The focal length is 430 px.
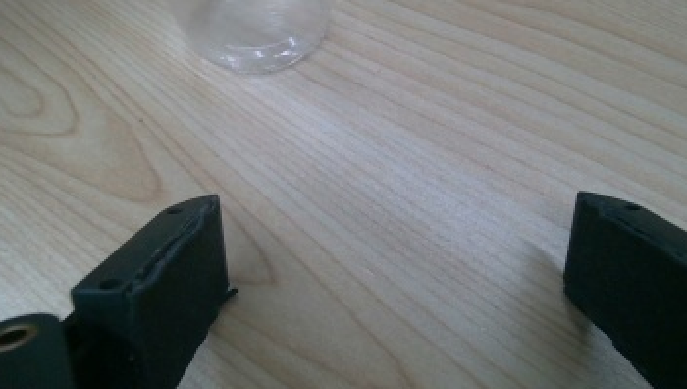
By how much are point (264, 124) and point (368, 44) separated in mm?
45

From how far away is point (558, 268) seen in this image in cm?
10.2

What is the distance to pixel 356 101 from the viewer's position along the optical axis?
0.419 feet

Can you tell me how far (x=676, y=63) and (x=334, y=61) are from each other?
4.32 inches

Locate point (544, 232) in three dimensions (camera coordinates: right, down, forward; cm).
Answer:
(5.1, 1.0, 10.6)

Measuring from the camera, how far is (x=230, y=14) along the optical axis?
14.4 cm

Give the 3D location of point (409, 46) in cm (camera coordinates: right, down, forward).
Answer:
(2.2, -4.9, 13.8)

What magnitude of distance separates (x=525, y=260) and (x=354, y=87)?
0.227 feet

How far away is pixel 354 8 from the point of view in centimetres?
14.7

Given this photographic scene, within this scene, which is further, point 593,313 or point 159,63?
point 159,63

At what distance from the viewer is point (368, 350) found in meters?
0.095

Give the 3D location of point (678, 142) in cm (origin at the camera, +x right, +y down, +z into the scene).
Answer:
(9.6, -1.5, 11.8)

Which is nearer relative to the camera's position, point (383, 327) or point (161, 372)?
point (161, 372)

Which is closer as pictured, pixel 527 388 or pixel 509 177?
pixel 527 388

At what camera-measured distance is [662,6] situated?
0.143 meters

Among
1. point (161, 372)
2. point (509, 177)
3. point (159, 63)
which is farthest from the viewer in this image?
point (159, 63)

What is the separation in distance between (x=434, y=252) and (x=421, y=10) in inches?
3.47

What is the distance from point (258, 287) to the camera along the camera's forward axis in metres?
0.102

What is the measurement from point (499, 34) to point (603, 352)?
0.100 meters

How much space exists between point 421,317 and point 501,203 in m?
0.037

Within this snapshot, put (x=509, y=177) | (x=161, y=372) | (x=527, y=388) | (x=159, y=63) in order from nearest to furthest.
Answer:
(x=161, y=372)
(x=527, y=388)
(x=509, y=177)
(x=159, y=63)

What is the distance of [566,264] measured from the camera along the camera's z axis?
0.098m

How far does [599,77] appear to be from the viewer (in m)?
0.129
